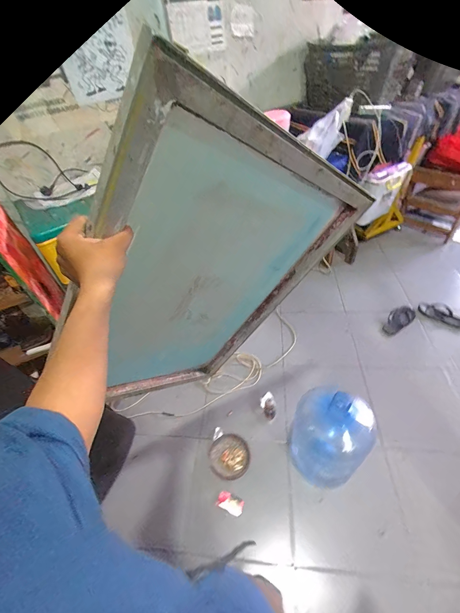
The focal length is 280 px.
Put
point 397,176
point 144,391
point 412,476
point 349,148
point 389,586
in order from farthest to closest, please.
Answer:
point 397,176, point 349,148, point 412,476, point 389,586, point 144,391

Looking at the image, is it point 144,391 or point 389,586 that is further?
point 389,586

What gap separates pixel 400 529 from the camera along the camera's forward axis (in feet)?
3.14

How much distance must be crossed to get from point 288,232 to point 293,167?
16.6cm

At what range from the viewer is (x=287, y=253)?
24.18 inches

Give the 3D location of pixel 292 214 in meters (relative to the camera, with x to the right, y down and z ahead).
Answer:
(0.118, -0.174, 0.523)

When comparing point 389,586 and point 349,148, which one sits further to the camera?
point 349,148

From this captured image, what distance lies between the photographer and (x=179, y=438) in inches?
50.25

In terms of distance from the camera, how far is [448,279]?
1.95 meters

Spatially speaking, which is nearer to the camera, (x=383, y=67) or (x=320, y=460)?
(x=320, y=460)

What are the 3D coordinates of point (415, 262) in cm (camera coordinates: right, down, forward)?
(138.5, -33.3, 206.0)

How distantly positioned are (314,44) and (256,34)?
0.39 metres

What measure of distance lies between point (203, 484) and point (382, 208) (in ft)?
6.62

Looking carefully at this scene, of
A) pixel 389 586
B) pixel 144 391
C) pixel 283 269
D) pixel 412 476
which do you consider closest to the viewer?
pixel 283 269

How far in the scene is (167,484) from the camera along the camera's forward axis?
1159 mm

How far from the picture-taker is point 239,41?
1447mm

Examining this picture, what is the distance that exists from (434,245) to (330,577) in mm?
2201

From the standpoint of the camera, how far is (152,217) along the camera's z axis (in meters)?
0.37

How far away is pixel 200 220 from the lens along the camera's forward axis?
432mm

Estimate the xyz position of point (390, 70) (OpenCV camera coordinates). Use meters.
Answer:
(0.902, -1.325, 1.548)

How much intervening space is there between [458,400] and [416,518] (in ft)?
2.09

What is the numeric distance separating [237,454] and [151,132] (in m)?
1.22

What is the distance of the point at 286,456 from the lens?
1162 mm
